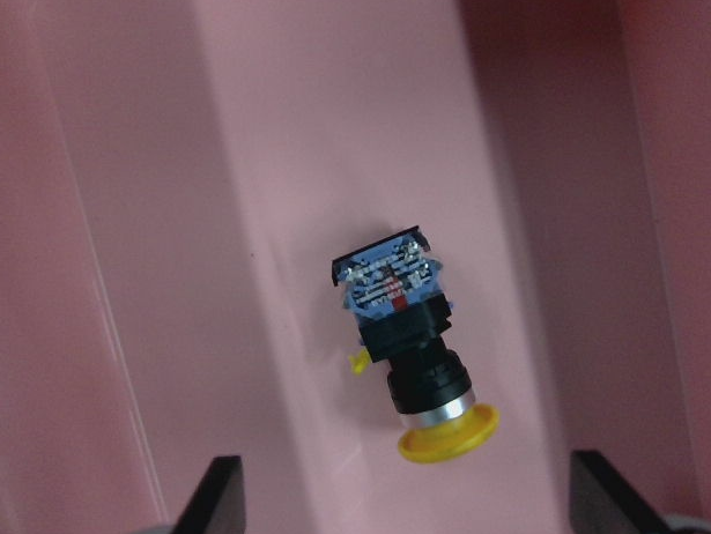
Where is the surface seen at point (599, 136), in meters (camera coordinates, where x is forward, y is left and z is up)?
(0.210, -0.096, 0.051)

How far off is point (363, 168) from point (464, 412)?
0.098 meters

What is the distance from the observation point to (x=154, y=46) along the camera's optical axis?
20.0cm

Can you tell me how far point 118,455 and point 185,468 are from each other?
0.028 metres

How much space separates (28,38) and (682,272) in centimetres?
26.0

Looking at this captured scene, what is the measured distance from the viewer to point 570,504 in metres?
0.145

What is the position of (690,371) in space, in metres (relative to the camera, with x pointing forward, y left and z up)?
(0.214, -0.135, -0.042)

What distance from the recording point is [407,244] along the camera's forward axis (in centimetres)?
18.4

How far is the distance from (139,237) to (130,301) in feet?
0.080

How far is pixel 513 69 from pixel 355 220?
8.4 centimetres

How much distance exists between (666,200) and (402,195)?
103mm

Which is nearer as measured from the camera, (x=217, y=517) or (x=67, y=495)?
(x=217, y=517)

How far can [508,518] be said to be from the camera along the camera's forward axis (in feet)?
0.721

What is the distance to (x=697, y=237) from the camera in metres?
0.197

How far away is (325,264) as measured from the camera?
0.688ft

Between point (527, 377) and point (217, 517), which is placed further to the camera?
point (527, 377)

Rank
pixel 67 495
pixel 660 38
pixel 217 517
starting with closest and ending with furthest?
pixel 217 517 < pixel 67 495 < pixel 660 38

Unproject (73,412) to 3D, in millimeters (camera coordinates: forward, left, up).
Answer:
(175, 92, -47)

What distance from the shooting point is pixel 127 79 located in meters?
0.200

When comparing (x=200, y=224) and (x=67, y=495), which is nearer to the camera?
(x=67, y=495)

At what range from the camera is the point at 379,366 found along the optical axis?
213 mm

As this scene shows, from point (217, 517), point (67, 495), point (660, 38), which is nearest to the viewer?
point (217, 517)

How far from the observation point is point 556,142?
21.0 cm
